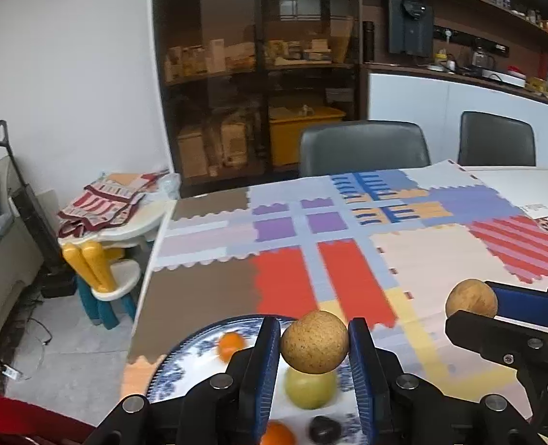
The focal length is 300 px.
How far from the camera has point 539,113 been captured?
111.1 centimetres

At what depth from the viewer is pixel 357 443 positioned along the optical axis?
0.184 metres

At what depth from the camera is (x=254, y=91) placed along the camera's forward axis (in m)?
1.178

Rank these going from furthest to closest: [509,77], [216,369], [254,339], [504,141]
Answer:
[509,77]
[504,141]
[254,339]
[216,369]

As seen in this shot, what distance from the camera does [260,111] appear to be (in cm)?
119.7

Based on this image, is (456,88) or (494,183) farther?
(456,88)

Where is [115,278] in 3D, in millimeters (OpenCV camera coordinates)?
(-714, 230, 1182)

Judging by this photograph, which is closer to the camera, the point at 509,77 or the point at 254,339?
the point at 254,339

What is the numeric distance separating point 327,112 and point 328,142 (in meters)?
0.679

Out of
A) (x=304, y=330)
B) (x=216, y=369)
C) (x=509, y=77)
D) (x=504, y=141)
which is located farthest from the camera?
(x=509, y=77)

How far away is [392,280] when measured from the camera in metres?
0.365

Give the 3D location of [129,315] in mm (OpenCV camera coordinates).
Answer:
(-687, 412, 1225)

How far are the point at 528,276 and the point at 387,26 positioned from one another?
4.826ft

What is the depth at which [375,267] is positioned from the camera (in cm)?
39.2

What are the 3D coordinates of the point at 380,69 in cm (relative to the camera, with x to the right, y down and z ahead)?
(40.2, -62.4, 102.5)

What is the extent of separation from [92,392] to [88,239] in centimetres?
64.6

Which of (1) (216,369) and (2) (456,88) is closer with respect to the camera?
(1) (216,369)

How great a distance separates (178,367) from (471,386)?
30.3 centimetres

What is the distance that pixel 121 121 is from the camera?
53.92 inches

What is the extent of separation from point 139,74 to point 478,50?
188.7 centimetres

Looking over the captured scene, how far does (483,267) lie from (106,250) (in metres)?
1.362

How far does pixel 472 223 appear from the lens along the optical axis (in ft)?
1.505

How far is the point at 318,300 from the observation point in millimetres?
350
